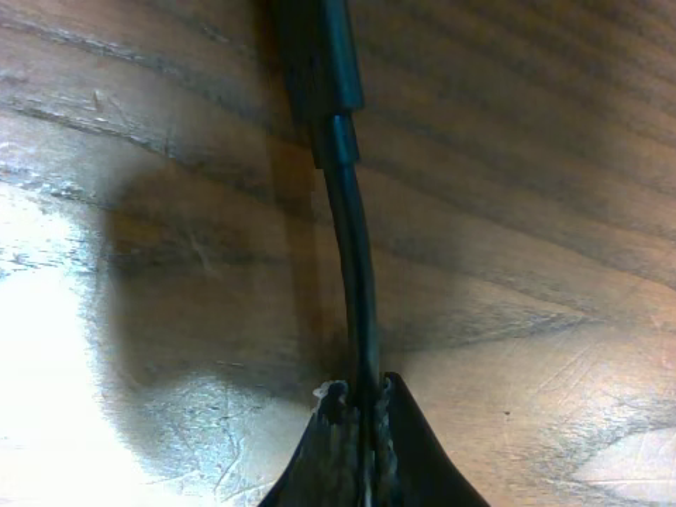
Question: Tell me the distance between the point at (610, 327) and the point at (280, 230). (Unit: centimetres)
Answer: 8.3 centimetres.

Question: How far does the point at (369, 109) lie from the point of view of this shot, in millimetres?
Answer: 76 millimetres.

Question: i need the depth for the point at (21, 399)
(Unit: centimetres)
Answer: 8.2 centimetres.

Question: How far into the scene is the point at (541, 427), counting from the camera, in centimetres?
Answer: 11.5 centimetres.

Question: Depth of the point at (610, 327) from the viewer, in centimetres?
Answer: 10.7 centimetres.

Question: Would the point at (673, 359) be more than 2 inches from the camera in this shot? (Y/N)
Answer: Y.

